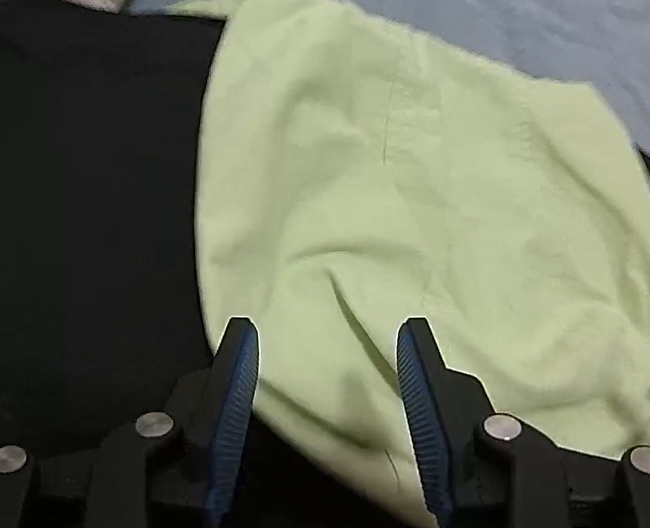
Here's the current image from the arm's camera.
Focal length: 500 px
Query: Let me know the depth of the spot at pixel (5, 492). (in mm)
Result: The depth is 59 mm.
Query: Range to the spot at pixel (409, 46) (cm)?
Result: Close to 26 cm.
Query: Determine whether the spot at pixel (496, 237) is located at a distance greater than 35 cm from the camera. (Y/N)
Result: N
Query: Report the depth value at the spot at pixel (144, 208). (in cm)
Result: It's roughly 18 cm from the lens.
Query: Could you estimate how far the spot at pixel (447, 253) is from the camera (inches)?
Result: Roughly 8 in from the viewpoint.
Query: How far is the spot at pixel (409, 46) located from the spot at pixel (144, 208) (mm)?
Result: Approximately 179 mm.
